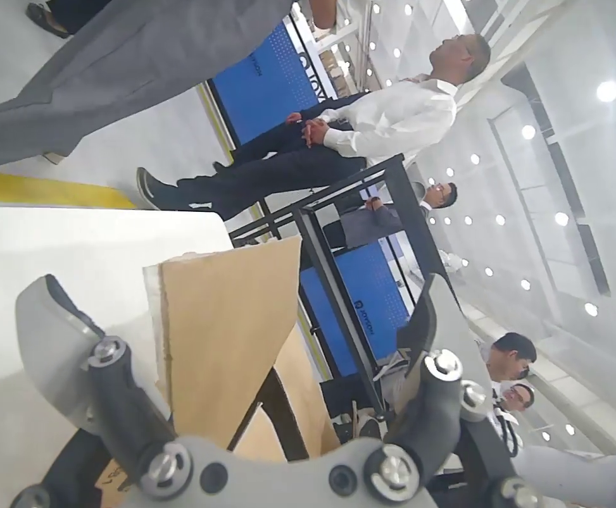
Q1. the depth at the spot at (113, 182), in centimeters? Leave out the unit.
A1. 128.2

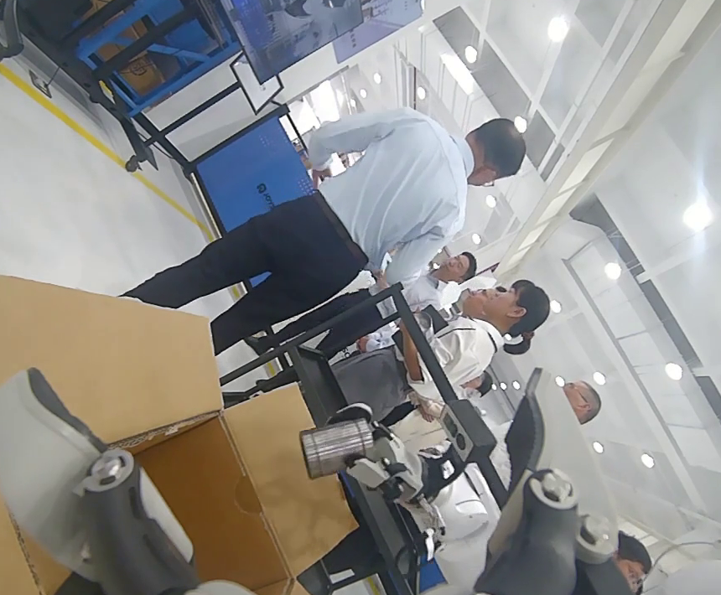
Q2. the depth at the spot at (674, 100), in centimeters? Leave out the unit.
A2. 466.9

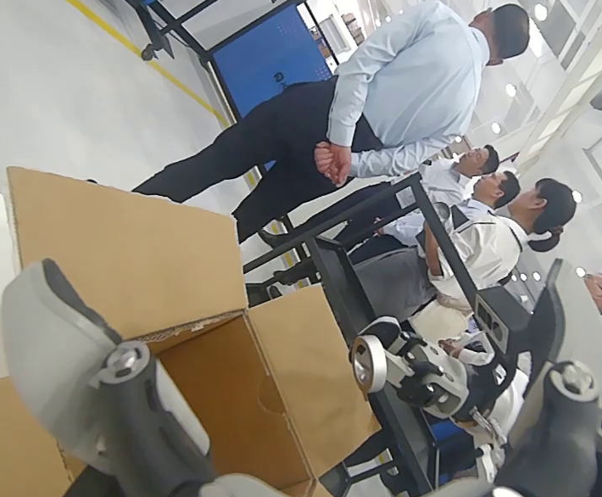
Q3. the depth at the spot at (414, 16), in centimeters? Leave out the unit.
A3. 126.2

